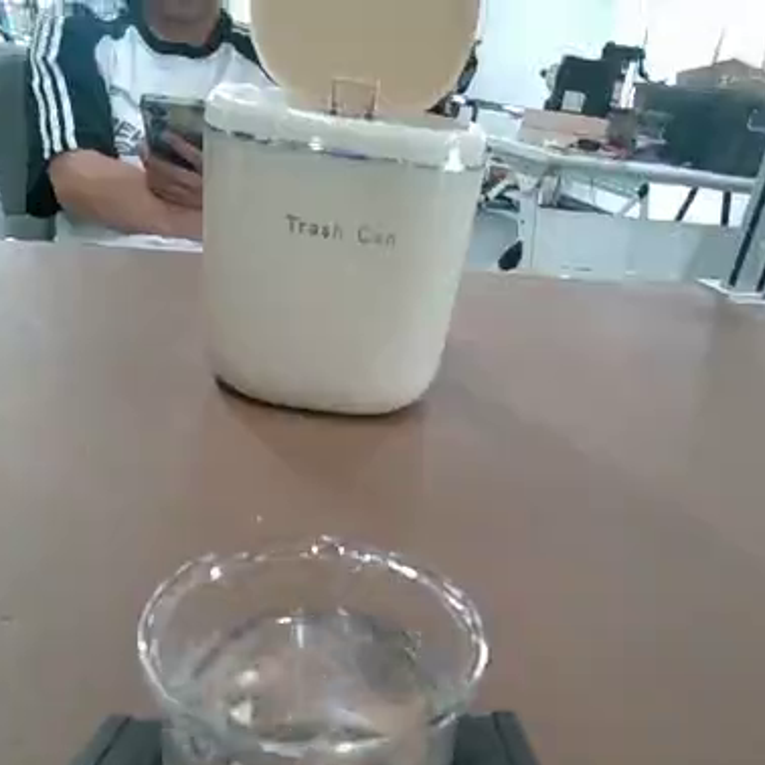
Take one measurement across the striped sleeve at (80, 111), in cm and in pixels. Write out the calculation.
Physical span ≈ 10.8 cm
Opposite edges: (29, 111), (110, 111)
Span in the image = 110 - 29 = 81 px
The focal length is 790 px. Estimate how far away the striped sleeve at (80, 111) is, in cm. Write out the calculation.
Distance from the camera = focal length × physical span / span in the image = 790 × 10.8 / 81 = 105.3 cm
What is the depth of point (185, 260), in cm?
62.0
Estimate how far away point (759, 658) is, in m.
0.265
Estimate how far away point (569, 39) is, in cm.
523.2
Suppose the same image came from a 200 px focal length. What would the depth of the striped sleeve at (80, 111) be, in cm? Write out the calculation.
Distance from the camera = focal length × physical span / span in the image = 200 × 10.8 / 81 = 26.7 cm
